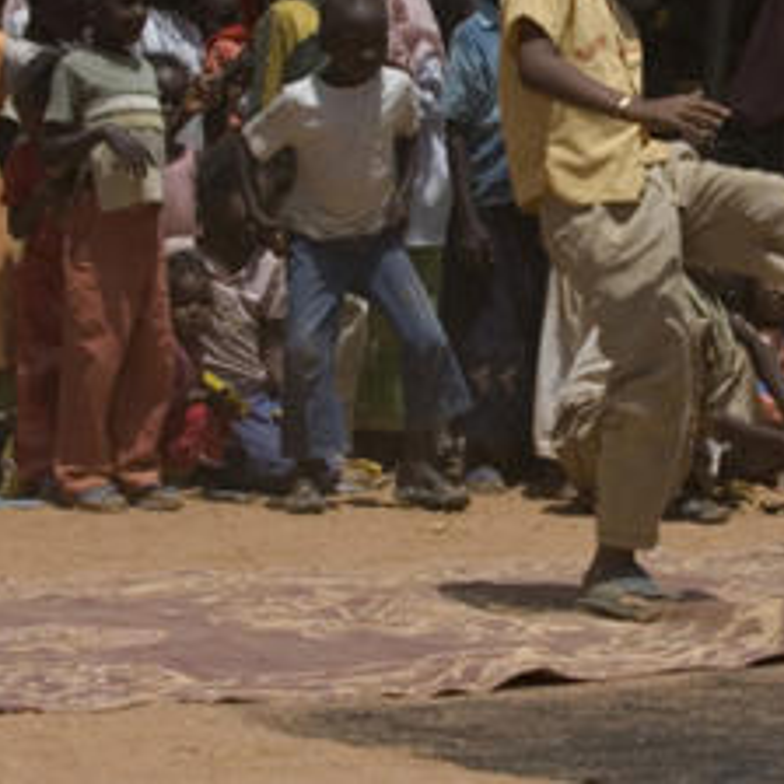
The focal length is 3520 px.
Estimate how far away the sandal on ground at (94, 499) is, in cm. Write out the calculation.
Opposite edges: (61, 498), (126, 498)
Real size ≈ 18.2 cm
Size in the image = 126 - 61 = 65 px
Depth = focal length × real size / size in the image = 3520 × 18.2 / 65 = 985.6 cm
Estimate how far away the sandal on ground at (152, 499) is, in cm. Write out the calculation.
Opposite edges: (127, 498), (183, 498)
Real size ≈ 15.7 cm
Size in the image = 183 - 127 = 56 px
Depth = focal length × real size / size in the image = 3520 × 15.7 / 56 = 986.9 cm
